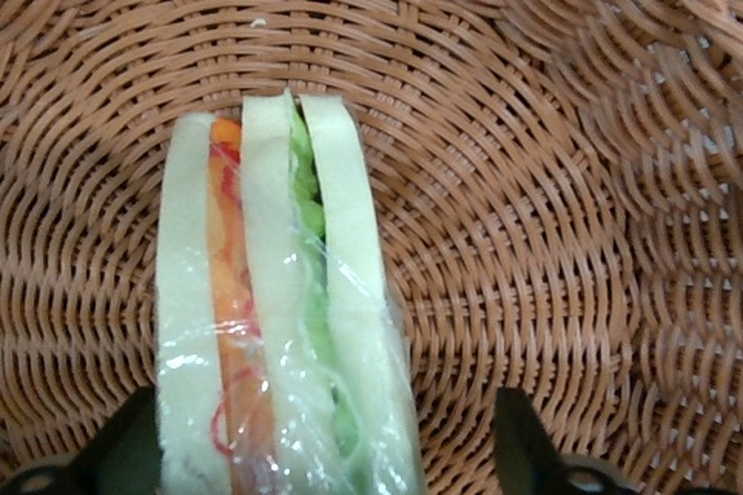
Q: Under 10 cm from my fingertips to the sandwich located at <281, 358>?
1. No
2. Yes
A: 2. Yes
